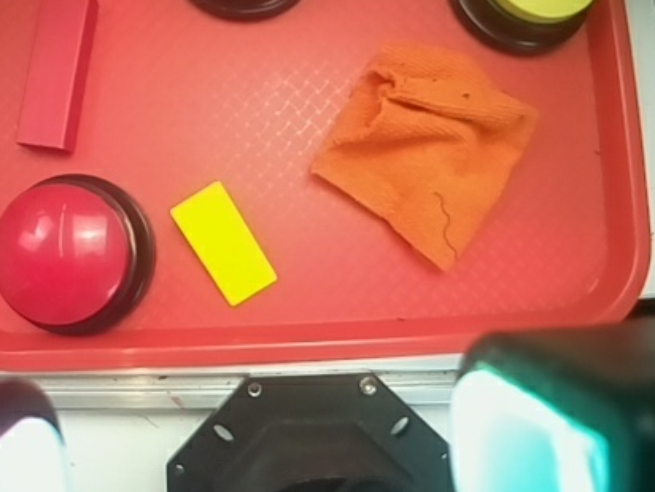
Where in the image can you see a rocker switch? not found
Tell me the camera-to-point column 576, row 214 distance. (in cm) 33.0 centimetres
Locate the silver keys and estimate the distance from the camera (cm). no silver keys in this image
